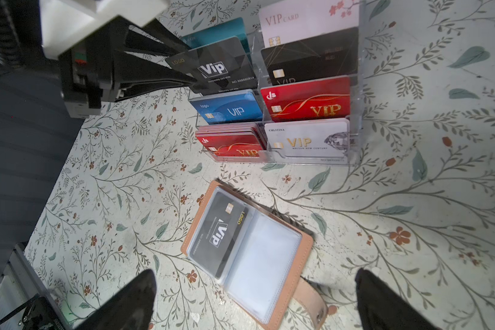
- Is the pocketed card located at <221, 234> farther left than the robot hand? Yes or no?
- yes
- Would a 6.4 in advance along the gripper axis move the fingertips beyond the level of the card holder located at <260, 264>? Yes or no?
- yes
- Hey, how would you shift the card holder located at <260, 264> so it ends up where the pocketed card located at <221, 234> is? Use the camera's left/right, up/down and forward/back.
- left by 2.0 in, then up by 1.0 in, then forward by 1.0 in
